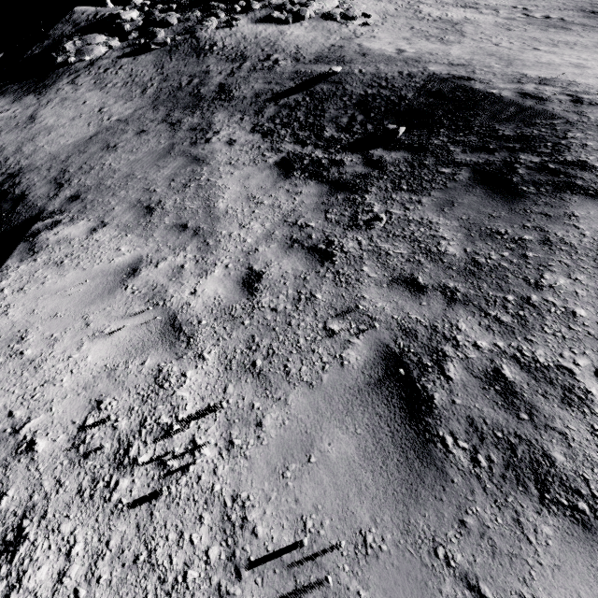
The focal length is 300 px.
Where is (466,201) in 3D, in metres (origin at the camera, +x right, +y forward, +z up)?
(2.52, 4.48, 1.46)

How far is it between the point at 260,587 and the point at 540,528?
164cm

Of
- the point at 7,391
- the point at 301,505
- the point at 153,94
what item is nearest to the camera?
the point at 301,505

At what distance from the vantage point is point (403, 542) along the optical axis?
1757 mm

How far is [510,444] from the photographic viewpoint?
2.05 m

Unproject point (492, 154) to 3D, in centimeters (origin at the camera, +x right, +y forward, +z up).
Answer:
(351, 541, 261)

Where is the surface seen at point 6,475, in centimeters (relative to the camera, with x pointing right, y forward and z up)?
(-218, 222, -131)

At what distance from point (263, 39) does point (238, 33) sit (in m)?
1.75

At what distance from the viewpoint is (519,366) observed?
8.08 feet

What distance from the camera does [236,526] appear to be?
6.41 ft

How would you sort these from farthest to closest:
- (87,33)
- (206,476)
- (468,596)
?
(87,33) → (206,476) → (468,596)

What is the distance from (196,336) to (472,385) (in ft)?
8.84

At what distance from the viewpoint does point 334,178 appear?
609cm

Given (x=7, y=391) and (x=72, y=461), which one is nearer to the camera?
(x=72, y=461)

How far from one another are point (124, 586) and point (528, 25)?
2359 centimetres

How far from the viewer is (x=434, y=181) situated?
516 centimetres

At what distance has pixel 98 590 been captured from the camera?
1.73 m

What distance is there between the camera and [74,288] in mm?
4199

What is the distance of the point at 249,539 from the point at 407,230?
12.8 ft

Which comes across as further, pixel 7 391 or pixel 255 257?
pixel 255 257

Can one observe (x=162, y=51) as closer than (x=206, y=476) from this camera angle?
No

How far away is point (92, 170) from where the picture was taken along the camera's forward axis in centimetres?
847

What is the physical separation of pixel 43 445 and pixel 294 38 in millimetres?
19158
